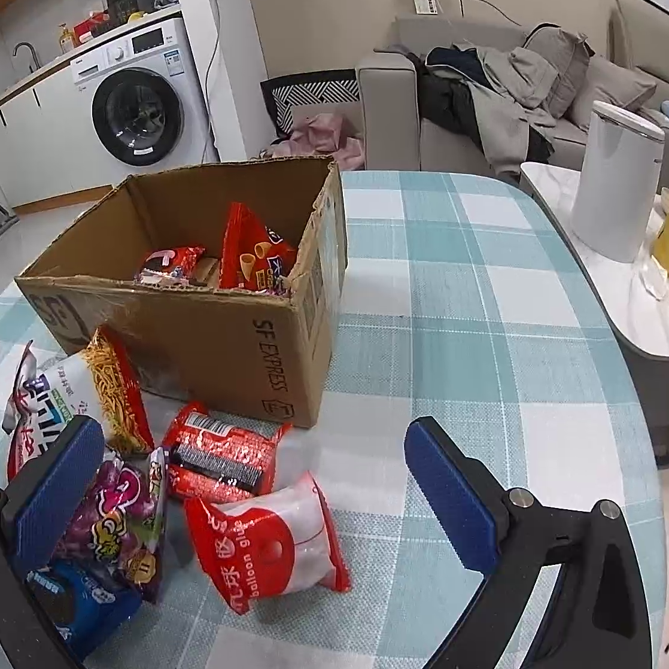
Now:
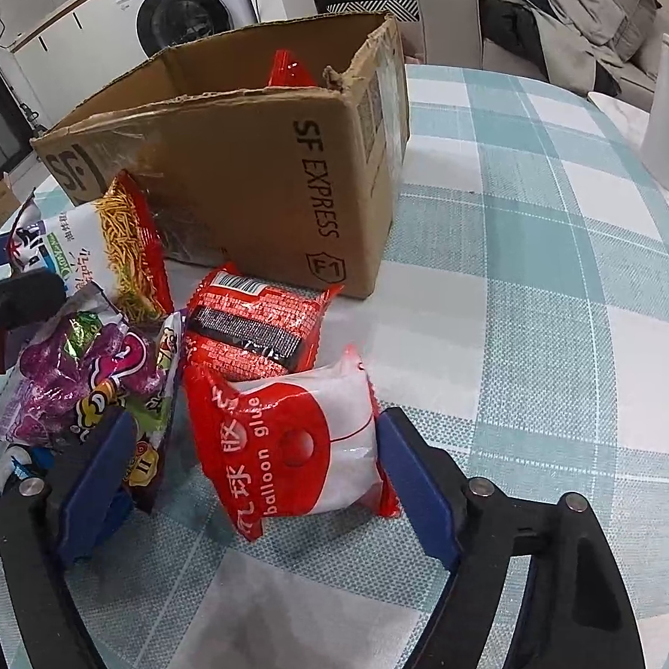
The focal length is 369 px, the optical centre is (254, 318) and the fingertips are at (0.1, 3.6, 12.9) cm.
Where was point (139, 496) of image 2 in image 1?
[144, 591]
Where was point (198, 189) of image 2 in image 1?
[172, 350]
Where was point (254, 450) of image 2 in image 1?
[240, 555]
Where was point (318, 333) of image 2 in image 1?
[274, 464]
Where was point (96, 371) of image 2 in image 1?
[102, 501]
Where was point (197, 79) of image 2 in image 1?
[157, 210]
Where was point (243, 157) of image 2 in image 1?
[212, 337]
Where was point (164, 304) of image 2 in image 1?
[146, 438]
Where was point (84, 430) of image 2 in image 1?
[98, 546]
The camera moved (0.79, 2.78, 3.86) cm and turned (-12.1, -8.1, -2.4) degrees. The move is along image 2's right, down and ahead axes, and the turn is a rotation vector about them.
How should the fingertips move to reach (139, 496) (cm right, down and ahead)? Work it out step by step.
Same point in image 1: (144, 591)
Lens distortion: too large to triangulate
Depth ≈ 12.1 cm
Right of the camera ≈ -4.3 cm
Down from the camera ≈ 6.7 cm
From the fingertips = (right, down, depth) - fingertips = (-4.3, 6.7, 12.1) - (0.1, 3.6, 12.9) = (-4.4, 3.1, -0.8) cm
Between the fingers? no
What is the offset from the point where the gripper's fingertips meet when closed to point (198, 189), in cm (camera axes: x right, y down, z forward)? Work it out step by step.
Same point in image 1: (172, 350)
Lens distortion: too large to triangulate
Depth ≈ 13.9 cm
Right of the camera ≈ -2.2 cm
Down from the camera ≈ -5.1 cm
From the fingertips = (right, down, depth) - fingertips = (-2.2, -5.1, 13.9) - (0.1, 3.6, 12.9) = (-2.3, -8.7, 1.0) cm
Between the fingers? no
